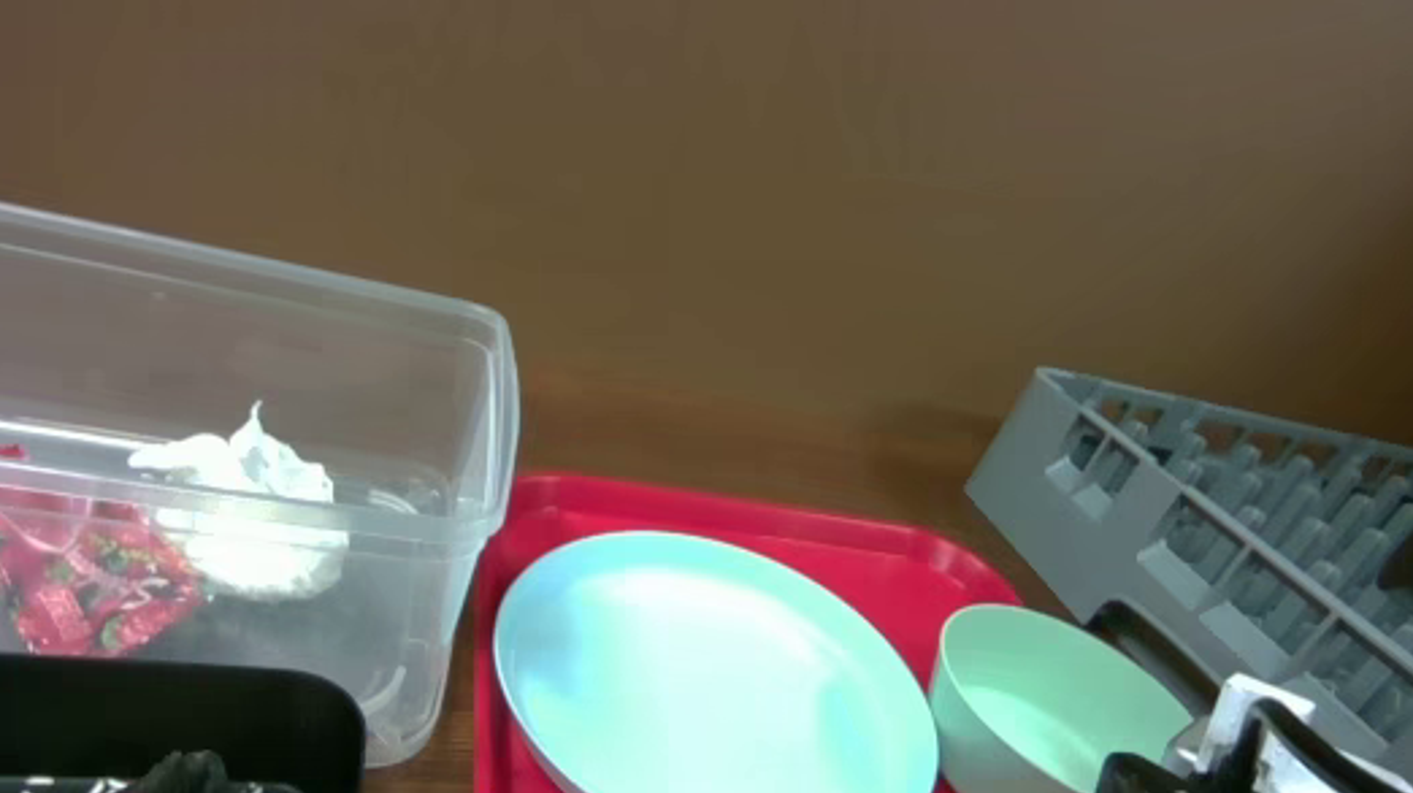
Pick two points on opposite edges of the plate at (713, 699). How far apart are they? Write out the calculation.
Actual span ≈ 17.6 cm
Opposite edges: (507, 698), (924, 698)
Span in the image = 924 - 507 = 417 px
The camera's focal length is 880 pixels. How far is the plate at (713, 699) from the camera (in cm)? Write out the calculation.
Distance = focal length * actual span / span in the image = 880 * 17.6 / 417 = 37.1 cm
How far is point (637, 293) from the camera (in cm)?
60.5
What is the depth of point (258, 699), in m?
0.264
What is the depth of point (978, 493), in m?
0.628
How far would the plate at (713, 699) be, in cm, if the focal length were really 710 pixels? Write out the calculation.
Distance = focal length * actual span / span in the image = 710 * 17.6 / 417 = 30.0 cm
